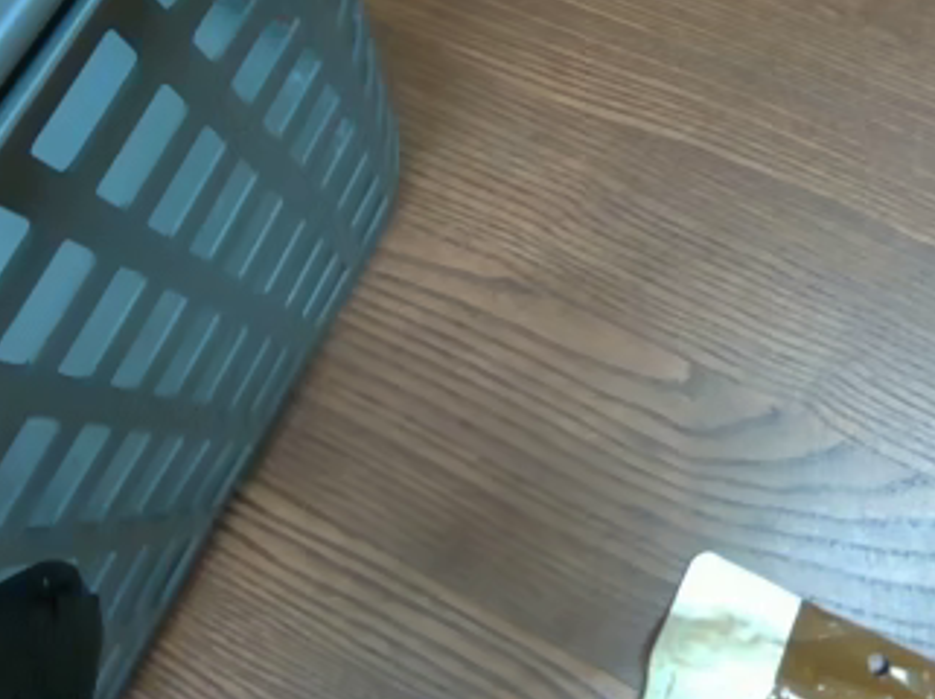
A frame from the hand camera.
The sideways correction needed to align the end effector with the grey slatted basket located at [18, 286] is 10.6 centimetres to the left.
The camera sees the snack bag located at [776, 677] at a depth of 34.9 centimetres.
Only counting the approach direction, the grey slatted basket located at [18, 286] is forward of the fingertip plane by 8.7 centimetres.
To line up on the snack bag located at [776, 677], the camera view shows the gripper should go down.
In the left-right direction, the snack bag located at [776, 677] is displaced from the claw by 6.9 centimetres to the right.
